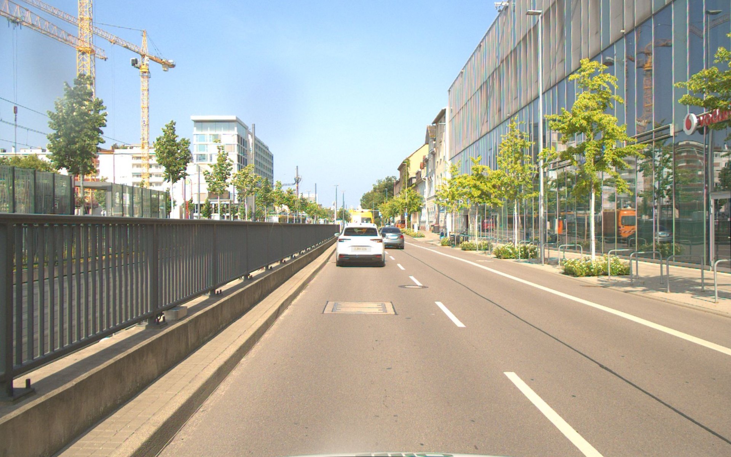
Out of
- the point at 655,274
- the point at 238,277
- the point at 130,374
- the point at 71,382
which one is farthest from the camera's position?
the point at 655,274

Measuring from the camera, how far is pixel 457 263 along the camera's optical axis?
2477cm

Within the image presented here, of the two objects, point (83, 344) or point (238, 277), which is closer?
point (83, 344)

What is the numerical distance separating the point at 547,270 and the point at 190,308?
16.6m

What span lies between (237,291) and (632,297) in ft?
30.0

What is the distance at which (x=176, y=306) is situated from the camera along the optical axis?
6.40 meters

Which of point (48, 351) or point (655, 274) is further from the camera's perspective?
point (655, 274)

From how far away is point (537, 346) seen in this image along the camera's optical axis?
7914 millimetres

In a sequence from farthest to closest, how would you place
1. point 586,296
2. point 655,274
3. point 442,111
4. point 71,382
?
point 442,111 → point 655,274 → point 586,296 → point 71,382

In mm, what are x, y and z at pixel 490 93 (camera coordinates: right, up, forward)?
(10200, 10680, 52430)

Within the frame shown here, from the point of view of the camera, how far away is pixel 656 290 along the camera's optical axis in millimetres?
14864

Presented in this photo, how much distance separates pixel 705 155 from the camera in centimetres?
2026

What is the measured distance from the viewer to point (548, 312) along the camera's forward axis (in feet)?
36.2

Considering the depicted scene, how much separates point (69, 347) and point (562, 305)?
971 centimetres

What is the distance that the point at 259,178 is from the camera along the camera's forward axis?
50091 mm

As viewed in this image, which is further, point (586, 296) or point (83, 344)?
point (586, 296)

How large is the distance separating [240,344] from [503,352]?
3.16 m

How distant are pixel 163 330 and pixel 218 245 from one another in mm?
3070

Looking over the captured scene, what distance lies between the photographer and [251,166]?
50.0 meters

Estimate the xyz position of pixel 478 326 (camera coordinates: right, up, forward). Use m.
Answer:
(1.65, -1.50, 9.47)

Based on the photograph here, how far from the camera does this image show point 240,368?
649 cm

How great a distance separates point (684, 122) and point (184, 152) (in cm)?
2190

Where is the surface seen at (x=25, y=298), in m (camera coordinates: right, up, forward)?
(-2.07, -0.42, 3.68)
